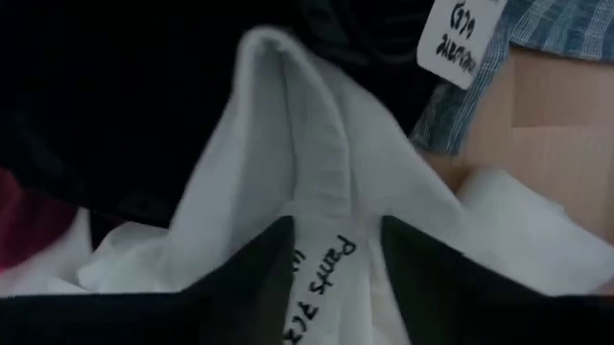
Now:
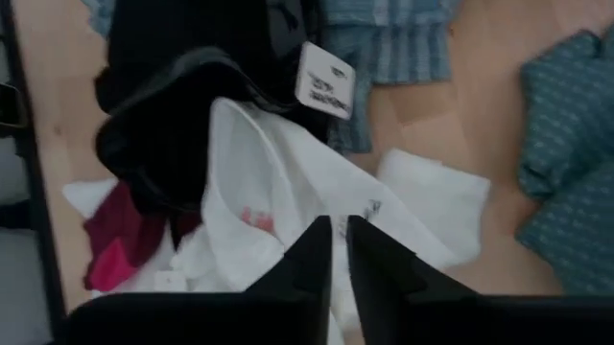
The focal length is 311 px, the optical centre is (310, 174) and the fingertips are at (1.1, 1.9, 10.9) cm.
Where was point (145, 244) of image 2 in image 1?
[36, 228]
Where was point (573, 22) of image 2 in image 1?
out of view
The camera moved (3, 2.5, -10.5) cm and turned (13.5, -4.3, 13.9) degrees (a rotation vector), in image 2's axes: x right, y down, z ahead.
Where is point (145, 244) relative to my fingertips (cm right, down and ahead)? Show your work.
Match in image 1: (36, 228)
Lens distortion: small
Corrected for the turn = (36, 228) rotated by (-13.5, 4.3, -13.9) degrees = (81, 368)
Shift in y = 368 − 244 = 124 px
Pixels from centre = 368 − 174 = 194 px
Depth = (focal length × move down − pixels from centre × move ahead) ÷ shift = (311 × 2.5 − 194 × (-10.5)) ÷ 124 = (777.5 − (-2037)) ÷ 124 = 2814.5 ÷ 124 = 22.7 cm
Right of the camera ≈ -12.2 cm
Down from the camera ≈ 5.2 cm
From the fingertips = (right, down, depth) − fingertips = (-12.2, 5.2, 22.7) − (1.1, 1.9, 10.9) = (-13.3, 3.3, 11.8) cm
Between the fingers? no
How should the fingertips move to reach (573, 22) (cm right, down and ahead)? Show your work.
Match in image 1: out of view, so can't triangulate
Depth by eye ≈ 22.8 cm
Right of the camera ≈ 19.5 cm
Down from the camera ≈ -11.3 cm
From the fingertips = (right, down, depth) − fingertips = (19.5, -11.3, 22.8) − (1.1, 1.9, 10.9) = (18.4, -13.2, 11.9) cm
Between the fingers? no
